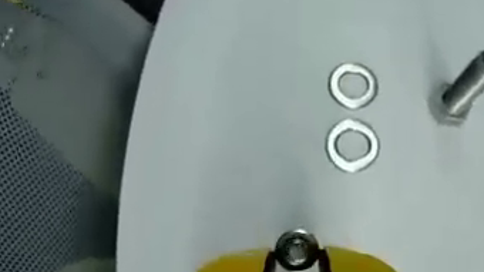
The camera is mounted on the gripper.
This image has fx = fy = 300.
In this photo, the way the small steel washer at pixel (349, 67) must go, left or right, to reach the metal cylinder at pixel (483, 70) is right.
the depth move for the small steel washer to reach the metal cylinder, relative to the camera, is closer
